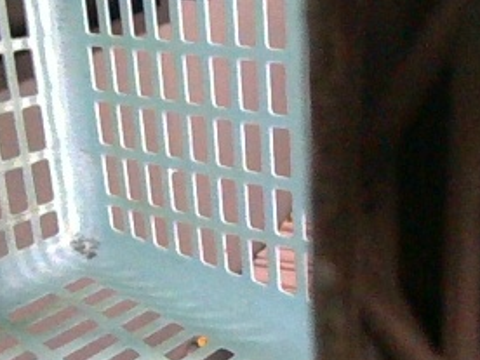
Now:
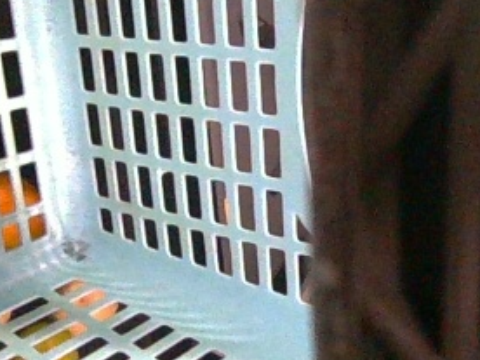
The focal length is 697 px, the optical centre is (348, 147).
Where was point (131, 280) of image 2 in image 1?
[141, 278]
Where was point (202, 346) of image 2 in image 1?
[211, 345]
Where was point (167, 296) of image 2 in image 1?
[177, 294]
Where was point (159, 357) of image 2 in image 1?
[168, 355]
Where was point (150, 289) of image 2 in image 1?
[160, 287]
